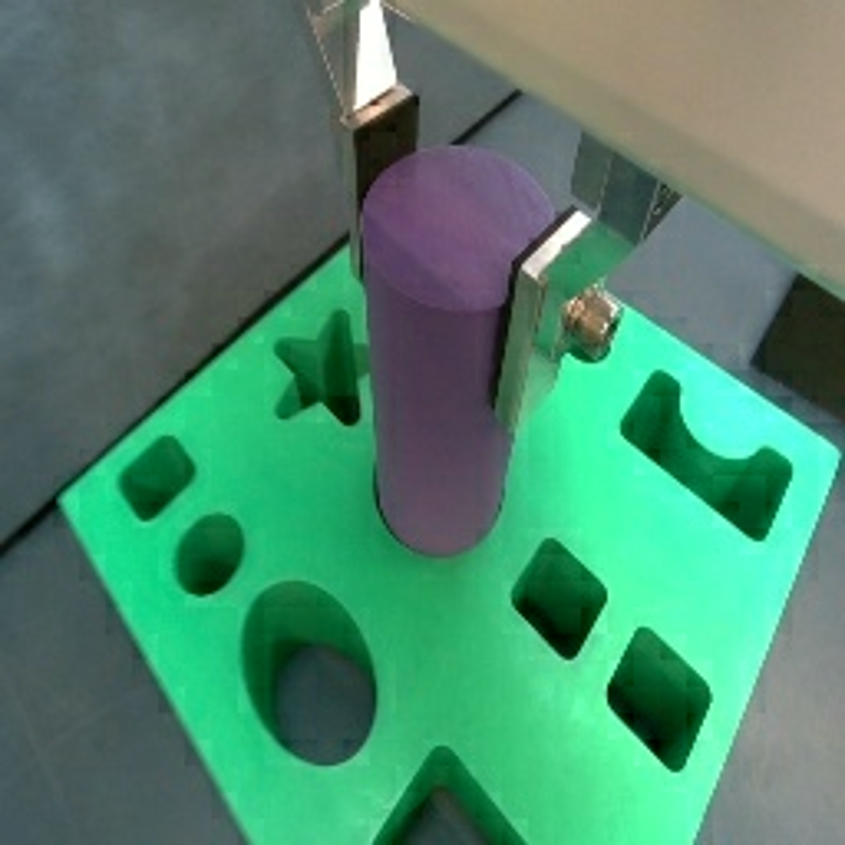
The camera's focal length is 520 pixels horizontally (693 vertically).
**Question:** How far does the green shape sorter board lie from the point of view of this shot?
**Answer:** 17.3 centimeters

